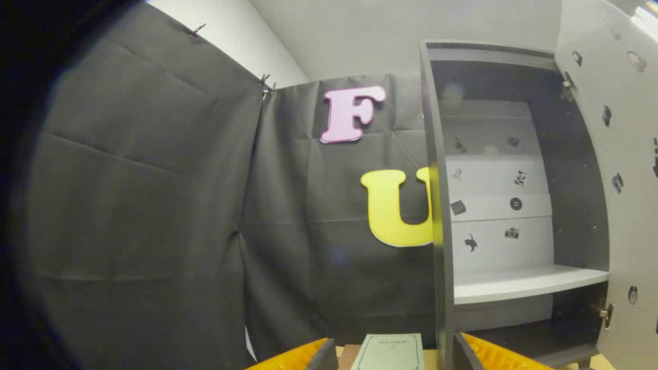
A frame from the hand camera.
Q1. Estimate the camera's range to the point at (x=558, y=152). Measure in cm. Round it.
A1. 49 centimetres

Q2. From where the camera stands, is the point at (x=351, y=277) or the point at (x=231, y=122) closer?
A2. the point at (x=351, y=277)

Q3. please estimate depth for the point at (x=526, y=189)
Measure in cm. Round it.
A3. 57 centimetres

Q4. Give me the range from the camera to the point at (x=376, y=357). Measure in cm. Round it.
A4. 49 centimetres

